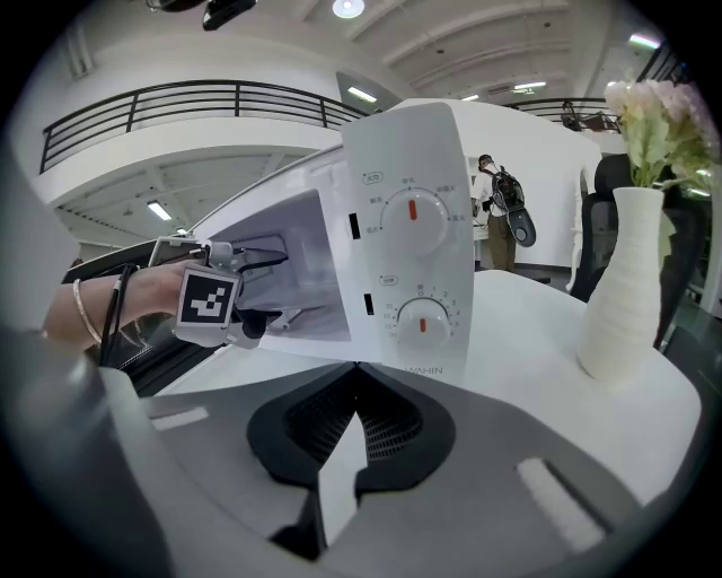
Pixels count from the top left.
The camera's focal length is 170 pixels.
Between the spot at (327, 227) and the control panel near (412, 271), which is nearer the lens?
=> That's the control panel near (412, 271).
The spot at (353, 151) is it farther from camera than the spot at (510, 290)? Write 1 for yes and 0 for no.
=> 0
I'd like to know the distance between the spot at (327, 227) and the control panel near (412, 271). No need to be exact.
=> My estimate is 4 in.
